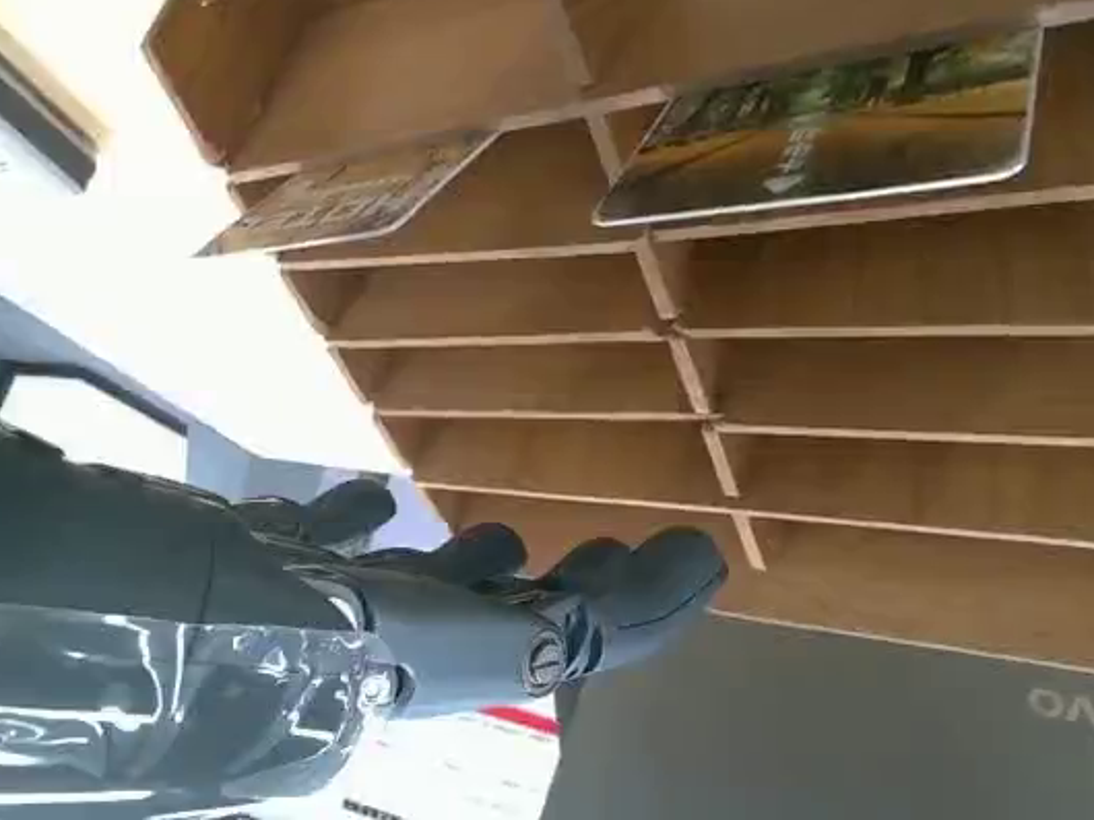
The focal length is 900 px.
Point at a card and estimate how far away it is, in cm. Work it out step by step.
Position in the image: (826, 124)
Endpoints: (631, 153), (1034, 97)
Span in the image = sqrt((1034 - 631)**2 + (153 - 97)**2) = 407 px
Real span ~ 5.2 cm
Distance from the camera = focal length * real span / span in the image = 900 * 5.2 / 407 = 11.5 cm
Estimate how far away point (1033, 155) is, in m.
0.134
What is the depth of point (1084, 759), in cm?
26.8
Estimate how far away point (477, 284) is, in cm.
21.5
